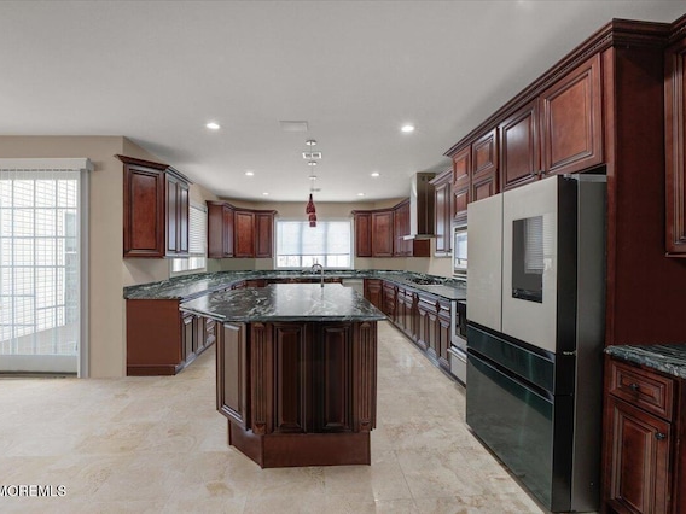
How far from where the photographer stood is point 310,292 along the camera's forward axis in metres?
3.39

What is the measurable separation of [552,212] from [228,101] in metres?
2.50

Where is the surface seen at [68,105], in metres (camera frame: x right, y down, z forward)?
(-2.33, -1.28, 2.92)

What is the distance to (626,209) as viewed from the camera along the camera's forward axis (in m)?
1.79

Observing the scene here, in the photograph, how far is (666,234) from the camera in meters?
1.80

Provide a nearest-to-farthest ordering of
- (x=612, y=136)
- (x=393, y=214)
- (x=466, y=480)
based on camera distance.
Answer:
(x=612, y=136) < (x=466, y=480) < (x=393, y=214)

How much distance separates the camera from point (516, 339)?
6.90 feet

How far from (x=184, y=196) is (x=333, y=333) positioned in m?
3.49

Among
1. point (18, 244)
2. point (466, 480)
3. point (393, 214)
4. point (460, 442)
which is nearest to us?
point (466, 480)

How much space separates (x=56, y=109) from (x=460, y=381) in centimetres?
445

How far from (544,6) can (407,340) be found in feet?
14.6

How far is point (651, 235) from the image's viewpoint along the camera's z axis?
180cm

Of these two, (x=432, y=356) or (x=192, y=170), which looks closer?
(x=432, y=356)

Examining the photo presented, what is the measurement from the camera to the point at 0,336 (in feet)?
12.2

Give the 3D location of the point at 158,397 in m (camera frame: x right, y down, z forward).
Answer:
(-1.74, 1.32, 3.27)

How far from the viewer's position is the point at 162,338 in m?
3.85

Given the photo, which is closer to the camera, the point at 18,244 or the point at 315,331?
the point at 315,331

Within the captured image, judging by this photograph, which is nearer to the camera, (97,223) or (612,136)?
(612,136)

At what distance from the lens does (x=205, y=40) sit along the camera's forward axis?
2067mm

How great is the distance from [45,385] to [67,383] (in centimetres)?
19

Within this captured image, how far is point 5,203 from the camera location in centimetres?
367

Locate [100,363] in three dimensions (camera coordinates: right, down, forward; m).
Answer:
(-2.63, 1.16, 3.75)

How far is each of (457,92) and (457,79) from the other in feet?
0.71
